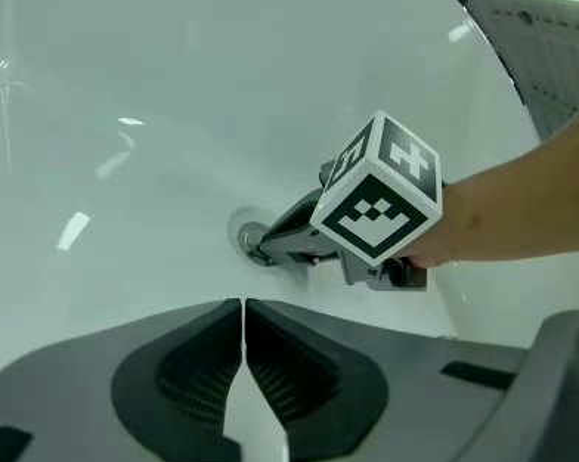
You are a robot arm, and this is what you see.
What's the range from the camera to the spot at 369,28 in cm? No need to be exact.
~31 centimetres
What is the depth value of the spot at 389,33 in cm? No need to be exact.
~32 centimetres
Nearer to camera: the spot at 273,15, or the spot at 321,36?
the spot at 273,15
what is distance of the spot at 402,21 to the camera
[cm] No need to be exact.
~30 centimetres
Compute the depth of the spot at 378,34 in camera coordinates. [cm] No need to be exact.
~32 centimetres
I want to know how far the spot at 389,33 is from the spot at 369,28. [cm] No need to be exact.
~4 centimetres
